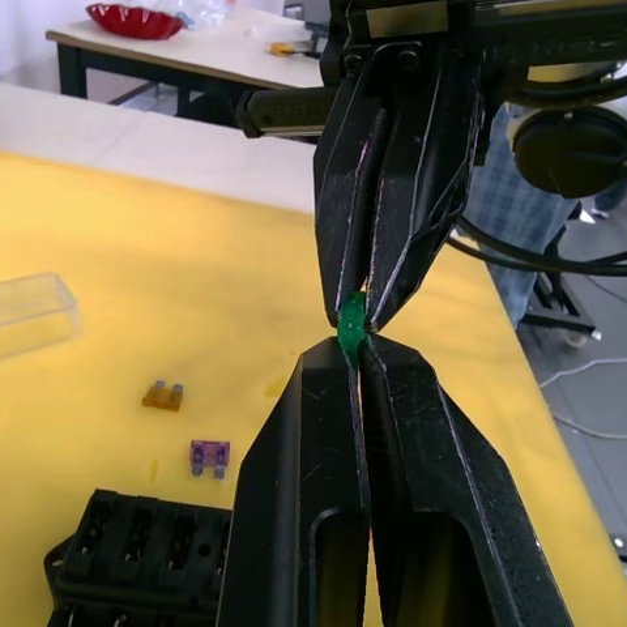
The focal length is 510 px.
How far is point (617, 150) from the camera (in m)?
0.24
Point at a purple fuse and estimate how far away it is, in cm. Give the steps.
Pixel: (205, 451)
Edges: (189, 457), (227, 460)
Size in the image = √((227 − 189)² + (460 − 457)²) = 38 px
True size ≈ 1.8 cm
Distance = focal length × true size ÷ size in the image = 510 × 1.8 ÷ 38 = 24.2 cm
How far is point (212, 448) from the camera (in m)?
0.25
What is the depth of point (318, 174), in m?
0.11
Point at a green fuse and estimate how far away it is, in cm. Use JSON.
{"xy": [350, 314], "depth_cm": 9.3}
